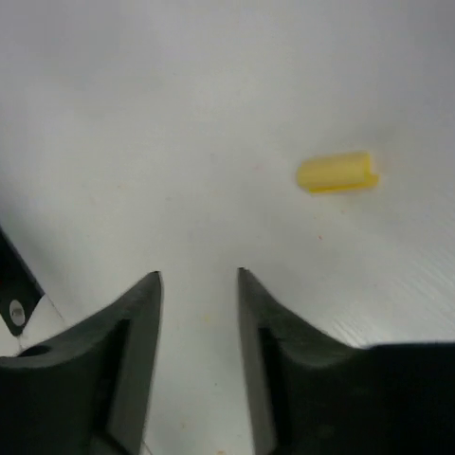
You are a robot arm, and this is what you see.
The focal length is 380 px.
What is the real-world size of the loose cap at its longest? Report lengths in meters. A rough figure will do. Roughly 0.05 meters.
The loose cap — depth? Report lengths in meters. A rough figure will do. Looks like 0.22 meters.
